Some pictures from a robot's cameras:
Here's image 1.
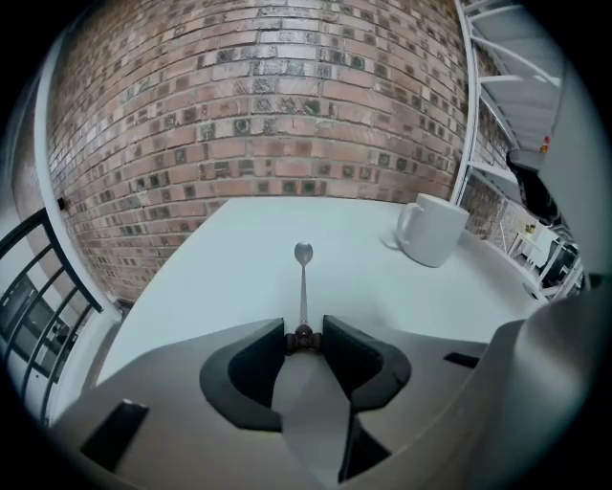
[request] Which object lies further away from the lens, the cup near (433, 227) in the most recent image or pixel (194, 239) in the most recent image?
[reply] pixel (194, 239) in the most recent image
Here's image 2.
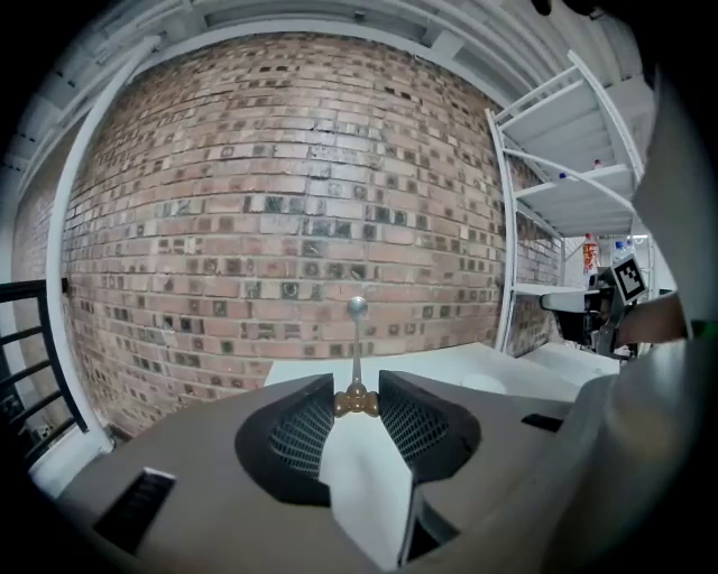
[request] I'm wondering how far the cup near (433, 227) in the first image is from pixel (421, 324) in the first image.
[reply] 12.5 cm
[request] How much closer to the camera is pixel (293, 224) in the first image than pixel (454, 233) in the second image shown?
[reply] 30.1 cm
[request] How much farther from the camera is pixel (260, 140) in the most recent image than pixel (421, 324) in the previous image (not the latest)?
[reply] 28.9 cm
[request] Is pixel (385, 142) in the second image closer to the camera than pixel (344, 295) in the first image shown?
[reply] no
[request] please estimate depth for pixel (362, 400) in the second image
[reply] 10.1 cm
